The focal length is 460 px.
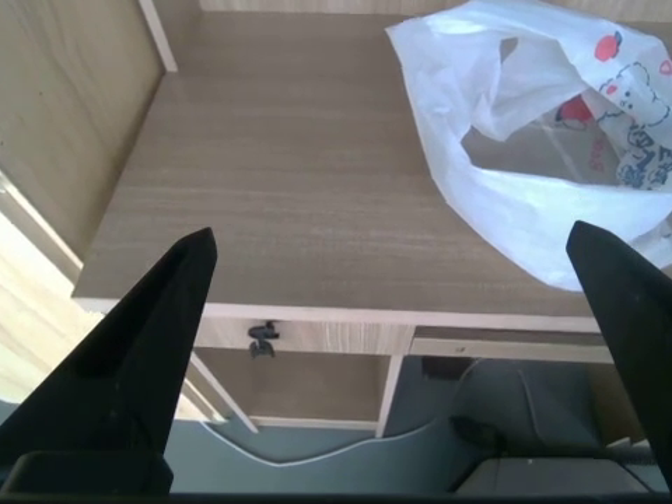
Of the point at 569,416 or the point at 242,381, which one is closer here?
the point at 242,381

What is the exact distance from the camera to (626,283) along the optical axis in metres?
0.100

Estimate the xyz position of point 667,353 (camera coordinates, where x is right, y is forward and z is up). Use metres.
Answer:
(0.063, 0.087, -0.019)

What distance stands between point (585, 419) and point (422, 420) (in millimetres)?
356

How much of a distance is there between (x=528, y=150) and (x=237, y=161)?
31.1 cm

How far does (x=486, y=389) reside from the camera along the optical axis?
40.45 inches

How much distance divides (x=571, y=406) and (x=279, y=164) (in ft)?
2.894

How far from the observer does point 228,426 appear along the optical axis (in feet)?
3.288

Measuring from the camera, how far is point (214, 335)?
489mm

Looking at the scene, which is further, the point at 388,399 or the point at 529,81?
the point at 388,399

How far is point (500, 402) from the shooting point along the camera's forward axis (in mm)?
1010

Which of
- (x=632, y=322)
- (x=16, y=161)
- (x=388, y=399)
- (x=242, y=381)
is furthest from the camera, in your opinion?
(x=242, y=381)

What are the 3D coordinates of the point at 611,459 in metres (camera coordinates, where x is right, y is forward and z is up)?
(0.568, 0.937, -0.431)

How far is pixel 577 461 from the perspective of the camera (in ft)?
3.048

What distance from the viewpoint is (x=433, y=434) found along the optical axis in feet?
3.212

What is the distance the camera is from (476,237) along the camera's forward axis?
437 millimetres

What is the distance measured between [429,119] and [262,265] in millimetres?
192
